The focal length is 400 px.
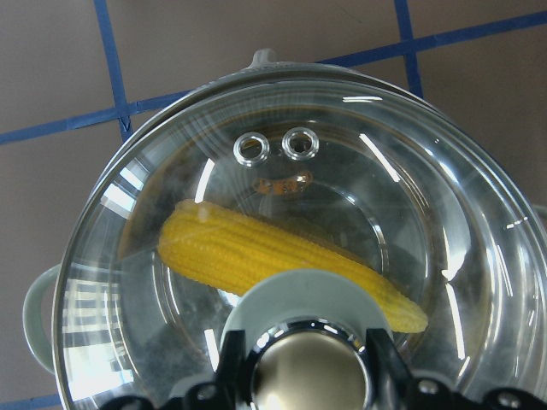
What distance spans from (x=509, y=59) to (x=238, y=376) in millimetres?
321

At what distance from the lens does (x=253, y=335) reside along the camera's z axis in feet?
0.489

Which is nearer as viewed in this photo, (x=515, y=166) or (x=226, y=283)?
(x=226, y=283)

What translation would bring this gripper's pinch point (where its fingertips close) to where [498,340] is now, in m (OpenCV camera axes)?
(0.108, 0.015, 0.053)

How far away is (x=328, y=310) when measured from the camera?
153 millimetres

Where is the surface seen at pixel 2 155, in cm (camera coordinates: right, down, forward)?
(-24.2, -4.2, 34.4)

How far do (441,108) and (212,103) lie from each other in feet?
0.673

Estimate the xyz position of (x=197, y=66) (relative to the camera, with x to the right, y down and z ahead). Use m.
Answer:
(-0.068, -0.113, 0.329)

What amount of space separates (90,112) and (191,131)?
0.174m

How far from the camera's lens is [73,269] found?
0.204m

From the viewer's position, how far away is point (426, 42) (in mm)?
316

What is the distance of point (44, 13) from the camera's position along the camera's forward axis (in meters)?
0.334

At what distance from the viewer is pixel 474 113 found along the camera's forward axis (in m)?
0.318

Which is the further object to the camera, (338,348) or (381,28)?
(381,28)

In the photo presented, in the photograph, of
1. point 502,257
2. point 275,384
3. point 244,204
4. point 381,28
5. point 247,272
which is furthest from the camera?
point 381,28

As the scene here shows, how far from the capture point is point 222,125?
0.215 m

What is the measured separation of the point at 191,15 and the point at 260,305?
0.267m

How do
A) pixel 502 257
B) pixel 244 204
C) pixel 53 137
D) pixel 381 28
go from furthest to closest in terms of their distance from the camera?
1. pixel 53 137
2. pixel 381 28
3. pixel 244 204
4. pixel 502 257

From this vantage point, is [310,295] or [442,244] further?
[442,244]

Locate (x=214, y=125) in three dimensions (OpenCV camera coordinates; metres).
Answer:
(-0.034, -0.042, 0.213)

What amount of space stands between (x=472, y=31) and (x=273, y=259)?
0.243 meters

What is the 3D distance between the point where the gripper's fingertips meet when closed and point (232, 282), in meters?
0.092

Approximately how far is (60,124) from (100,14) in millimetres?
99

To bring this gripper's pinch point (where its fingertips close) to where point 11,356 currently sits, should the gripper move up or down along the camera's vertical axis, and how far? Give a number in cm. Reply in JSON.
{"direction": "down", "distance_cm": 8.0}

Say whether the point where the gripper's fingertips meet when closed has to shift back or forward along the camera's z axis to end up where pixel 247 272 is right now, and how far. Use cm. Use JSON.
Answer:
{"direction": "forward", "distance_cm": 8.0}

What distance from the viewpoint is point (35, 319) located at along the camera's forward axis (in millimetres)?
219

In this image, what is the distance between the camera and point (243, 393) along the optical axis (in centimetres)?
13.7
